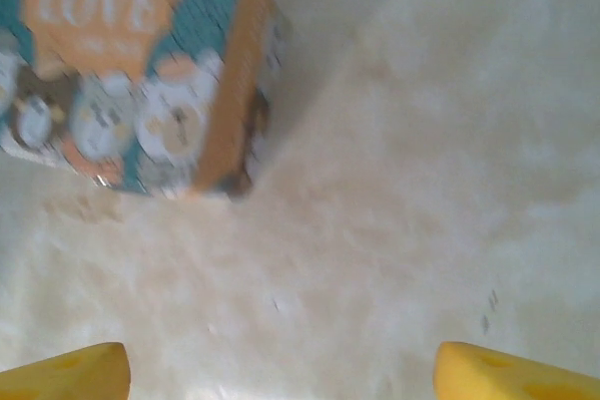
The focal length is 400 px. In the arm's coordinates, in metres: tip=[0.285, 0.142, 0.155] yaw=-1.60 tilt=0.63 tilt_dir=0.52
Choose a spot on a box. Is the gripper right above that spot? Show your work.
Box: pixel (119, 78)
Spot straight below the gripper: (368, 291)
Offset right in the picture ≈ -0.114 m
Offset up in the picture ≈ 0.114 m
Picture right, in the arm's axes = (cos(yaw), sin(yaw)) = (cos(-1.60), sin(-1.60)) = (-0.029, -1.000)
Picture up, in the arm's axes = (-sin(yaw), cos(yaw)) = (1.000, -0.029)
Move = offset right × picture right + offset up × picture up = -0.114 × (-0.029, -1.000) + 0.114 × (1.000, -0.029) = (0.117, 0.111) m
New position = tip + move = (0.285, 0.142) + (0.117, 0.111) = (0.402, 0.253) m
Length of the move = √(0.117² + 0.111²) = 0.161 m
Lined up (within 0.02 m)? 0.161 ≥ 0.02, so no
